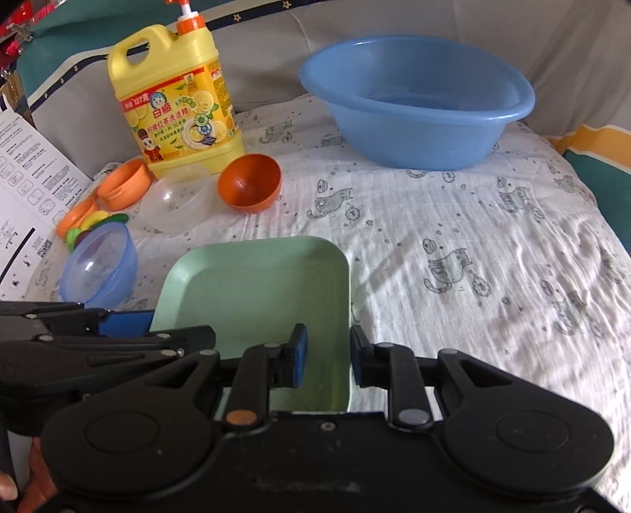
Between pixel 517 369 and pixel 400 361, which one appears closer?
pixel 400 361

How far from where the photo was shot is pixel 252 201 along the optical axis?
29.5 cm

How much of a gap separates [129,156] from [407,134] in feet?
1.833

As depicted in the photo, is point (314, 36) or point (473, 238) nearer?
point (473, 238)

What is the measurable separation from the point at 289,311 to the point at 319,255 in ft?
0.128

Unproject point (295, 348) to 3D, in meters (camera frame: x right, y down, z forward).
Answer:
(-0.012, 0.032, 0.105)

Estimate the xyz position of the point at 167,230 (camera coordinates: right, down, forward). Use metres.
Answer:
(-0.169, -0.032, 0.278)

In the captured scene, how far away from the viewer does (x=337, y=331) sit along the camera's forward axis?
0.157 metres

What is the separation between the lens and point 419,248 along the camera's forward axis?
230 millimetres

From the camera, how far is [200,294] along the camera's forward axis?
18.6cm

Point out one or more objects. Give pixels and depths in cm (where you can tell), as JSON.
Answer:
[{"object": "pale green square plate", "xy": [260, 284], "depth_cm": 18.4}, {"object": "printed sheet", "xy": [28, 177]}, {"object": "big blue basin", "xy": [414, 102]}]

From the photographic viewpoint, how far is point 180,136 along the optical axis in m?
0.310

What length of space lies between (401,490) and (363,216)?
0.787ft

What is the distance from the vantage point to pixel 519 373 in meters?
0.150

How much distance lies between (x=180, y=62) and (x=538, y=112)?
0.520 meters

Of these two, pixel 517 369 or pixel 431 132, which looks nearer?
pixel 517 369

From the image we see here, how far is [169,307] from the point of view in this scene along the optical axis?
6.92 inches

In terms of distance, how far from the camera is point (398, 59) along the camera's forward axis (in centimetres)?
35.2
